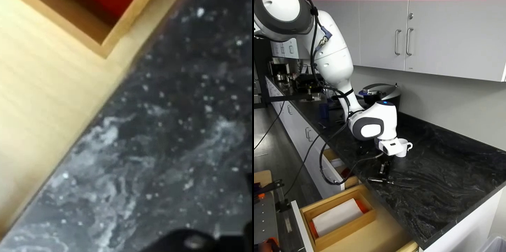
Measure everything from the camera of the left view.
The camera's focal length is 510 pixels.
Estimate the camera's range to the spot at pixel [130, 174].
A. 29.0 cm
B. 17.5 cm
B
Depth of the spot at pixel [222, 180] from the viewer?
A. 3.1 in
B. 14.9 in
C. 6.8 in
C
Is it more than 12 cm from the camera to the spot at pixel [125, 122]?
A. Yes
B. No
A
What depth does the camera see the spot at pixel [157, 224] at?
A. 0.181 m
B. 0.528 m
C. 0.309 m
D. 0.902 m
A
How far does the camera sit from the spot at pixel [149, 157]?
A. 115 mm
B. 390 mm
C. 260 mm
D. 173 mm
D
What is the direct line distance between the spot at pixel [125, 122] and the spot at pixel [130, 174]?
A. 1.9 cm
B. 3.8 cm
A
